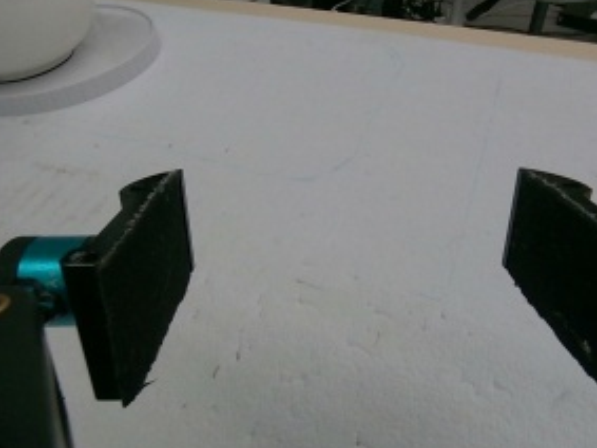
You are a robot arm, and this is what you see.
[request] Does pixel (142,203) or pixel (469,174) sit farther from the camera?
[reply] Pixel (469,174).
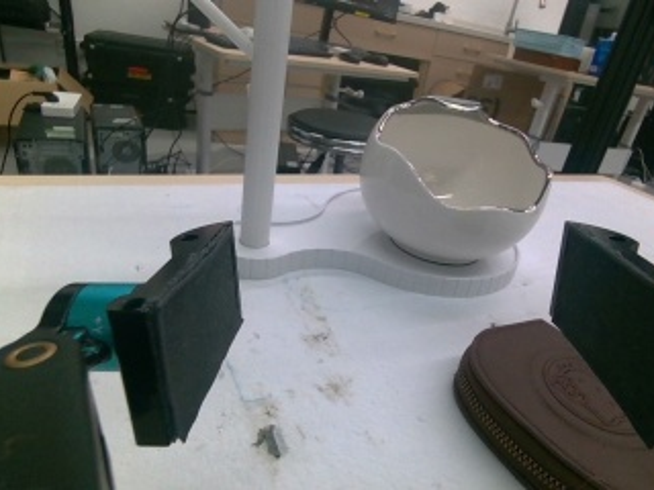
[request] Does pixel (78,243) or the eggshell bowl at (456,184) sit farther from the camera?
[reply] The eggshell bowl at (456,184).
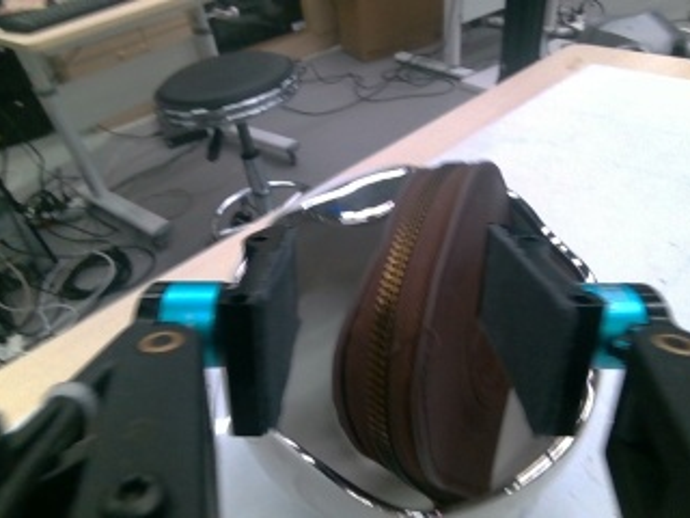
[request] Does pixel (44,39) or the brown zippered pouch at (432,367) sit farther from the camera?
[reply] Pixel (44,39).
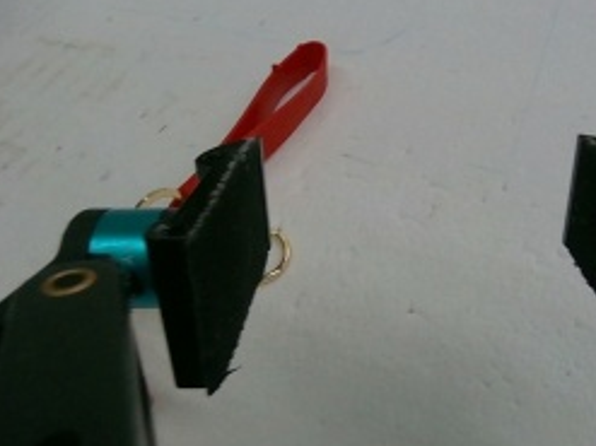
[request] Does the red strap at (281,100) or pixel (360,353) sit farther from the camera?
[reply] The red strap at (281,100).
